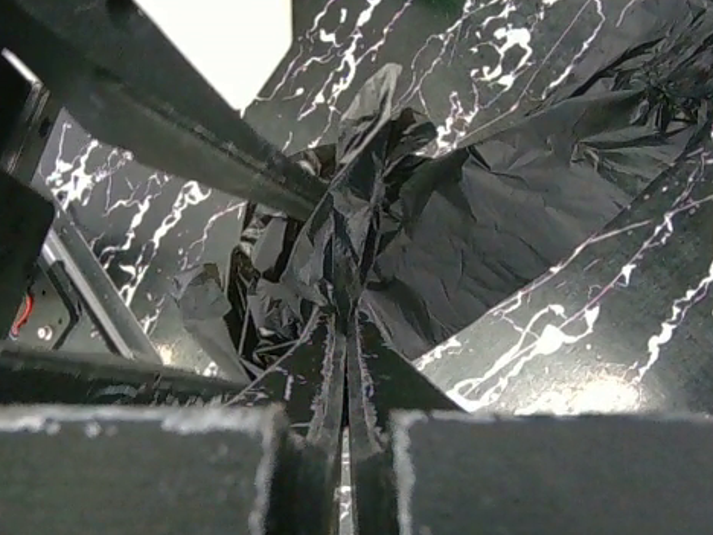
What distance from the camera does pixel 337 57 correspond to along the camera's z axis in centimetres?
46.1

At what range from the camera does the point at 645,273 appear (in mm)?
353

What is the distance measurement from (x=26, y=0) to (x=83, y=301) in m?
0.540

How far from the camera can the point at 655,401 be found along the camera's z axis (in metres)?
0.348

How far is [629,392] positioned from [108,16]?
0.343 m

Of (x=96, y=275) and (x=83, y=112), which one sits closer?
(x=83, y=112)

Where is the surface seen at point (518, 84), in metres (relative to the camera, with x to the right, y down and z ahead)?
(0.108, -0.122, 0.392)

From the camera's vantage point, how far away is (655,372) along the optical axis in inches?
13.72

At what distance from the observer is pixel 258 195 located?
16.5cm

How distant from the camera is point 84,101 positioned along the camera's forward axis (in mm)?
128

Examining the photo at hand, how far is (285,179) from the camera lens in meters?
0.151

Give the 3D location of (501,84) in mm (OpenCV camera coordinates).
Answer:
(99, -124, 398)

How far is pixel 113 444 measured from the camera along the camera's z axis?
0.034 meters

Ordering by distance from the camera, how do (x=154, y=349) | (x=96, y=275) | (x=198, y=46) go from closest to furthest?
1. (x=198, y=46)
2. (x=154, y=349)
3. (x=96, y=275)

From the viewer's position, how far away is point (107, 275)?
22.58 inches

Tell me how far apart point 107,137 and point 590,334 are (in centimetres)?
30.8

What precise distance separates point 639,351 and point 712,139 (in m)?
0.130

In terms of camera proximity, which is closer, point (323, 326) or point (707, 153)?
point (323, 326)

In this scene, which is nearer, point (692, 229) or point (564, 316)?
point (692, 229)

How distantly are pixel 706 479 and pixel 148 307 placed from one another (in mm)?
554

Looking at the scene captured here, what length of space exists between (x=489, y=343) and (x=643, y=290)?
3.92 inches

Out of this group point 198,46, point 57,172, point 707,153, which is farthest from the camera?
point 57,172

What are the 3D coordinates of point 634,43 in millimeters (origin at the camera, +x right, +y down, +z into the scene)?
(162, -130, 339)
